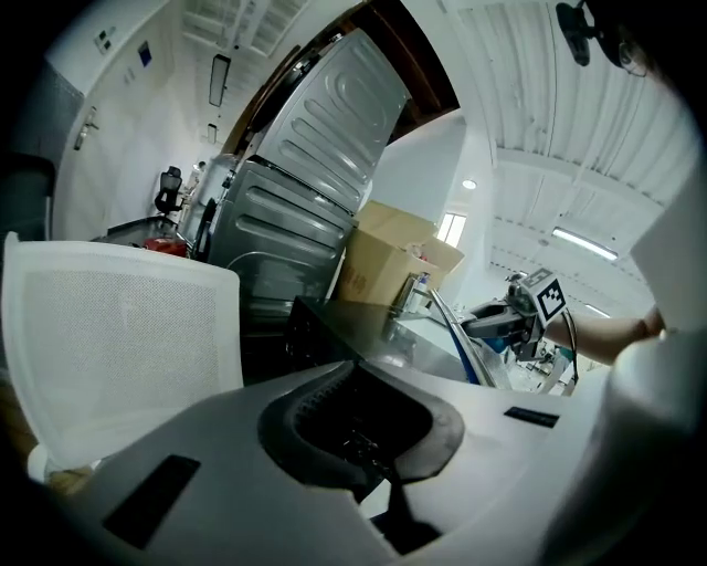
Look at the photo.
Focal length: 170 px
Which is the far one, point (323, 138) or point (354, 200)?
point (354, 200)
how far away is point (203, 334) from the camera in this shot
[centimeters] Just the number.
25.3
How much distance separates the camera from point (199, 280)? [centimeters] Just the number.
24.9
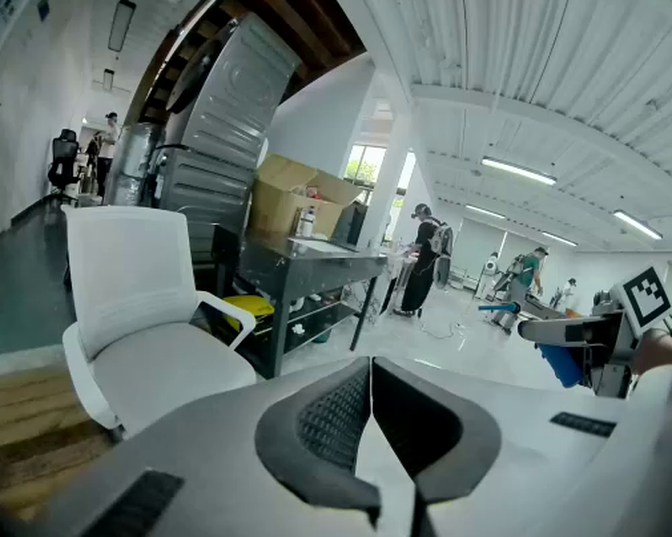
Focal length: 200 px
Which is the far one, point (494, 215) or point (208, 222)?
point (494, 215)
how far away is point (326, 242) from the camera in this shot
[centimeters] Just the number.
145.1
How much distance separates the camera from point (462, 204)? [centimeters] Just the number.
437.4
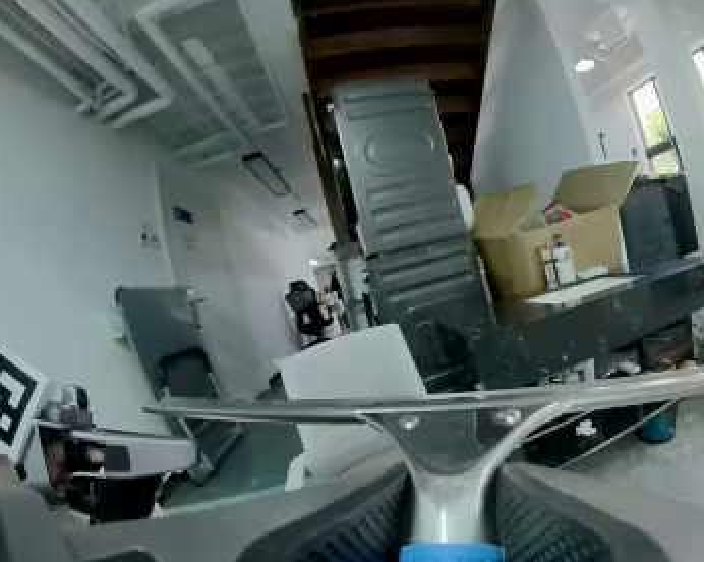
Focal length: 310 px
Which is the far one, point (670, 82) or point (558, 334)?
point (670, 82)
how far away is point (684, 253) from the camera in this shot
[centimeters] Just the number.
140.5
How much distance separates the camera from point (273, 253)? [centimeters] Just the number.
534.5
